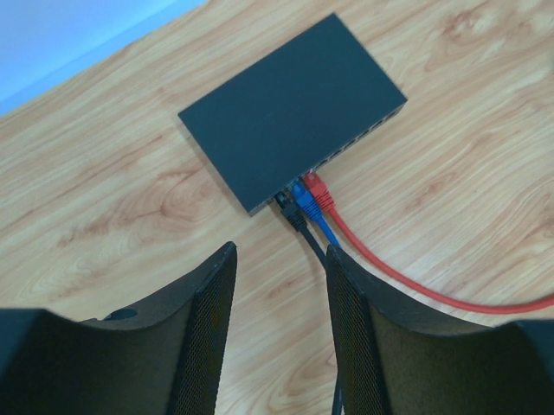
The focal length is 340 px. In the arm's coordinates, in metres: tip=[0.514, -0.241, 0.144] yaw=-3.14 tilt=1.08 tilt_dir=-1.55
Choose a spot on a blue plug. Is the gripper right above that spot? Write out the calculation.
Blue plug: at (302, 197)
Where the gripper would land: (285, 269)
Offset right in the picture ~ 0.012 m
Offset up in the picture ~ 0.054 m
Picture right, in the arm's axes = (cos(yaw), sin(yaw)) = (cos(-3.14), sin(-3.14)) = (-1.000, -0.002)
Picture up, in the arm's axes = (-sin(yaw), cos(yaw)) = (0.002, -1.000)
Move = offset right * picture right + offset up * picture up = 0.012 * (-1.000, -0.002) + 0.054 * (0.002, -1.000) = (-0.012, -0.054) m
Goal = tip + move = (0.514, -0.241) + (-0.012, -0.054) = (0.502, -0.295) m
Length of the move = sqrt((-0.012)**2 + (-0.054)**2) = 0.055 m
Lined up (within 0.02 m)? 0.055 >= 0.02, so no
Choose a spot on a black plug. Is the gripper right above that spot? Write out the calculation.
Black plug: at (283, 206)
Where the gripper would land: (285, 269)
Offset right in the picture ~ -0.002 m
Offset up in the picture ~ 0.047 m
Picture right, in the arm's axes = (cos(yaw), sin(yaw)) = (cos(-3.14), sin(-3.14)) = (-1.000, -0.002)
Picture up, in the arm's axes = (-sin(yaw), cos(yaw)) = (0.002, -1.000)
Move = offset right * picture right + offset up * picture up = -0.002 * (-1.000, -0.002) + 0.047 * (0.002, -1.000) = (0.002, -0.047) m
Goal = tip + move = (0.514, -0.241) + (0.002, -0.047) = (0.516, -0.288) m
Length of the move = sqrt(0.002**2 + (-0.047)**2) = 0.047 m
Lined up (within 0.02 m)? 0.047 >= 0.02, so no
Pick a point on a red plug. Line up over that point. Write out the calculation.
Red plug: at (318, 188)
Where the gripper would land: (285, 269)
Offset right in the picture ~ 0.025 m
Offset up in the picture ~ 0.061 m
Picture right, in the arm's axes = (cos(yaw), sin(yaw)) = (cos(-3.14), sin(-3.14)) = (-1.000, -0.002)
Picture up, in the arm's axes = (-sin(yaw), cos(yaw)) = (0.002, -1.000)
Move = offset right * picture right + offset up * picture up = 0.025 * (-1.000, -0.002) + 0.061 * (0.002, -1.000) = (-0.025, -0.061) m
Goal = tip + move = (0.514, -0.241) + (-0.025, -0.061) = (0.489, -0.302) m
Length of the move = sqrt((-0.025)**2 + (-0.061)**2) = 0.066 m
Already lined up (within 0.02 m)? 0.066 >= 0.02, so no
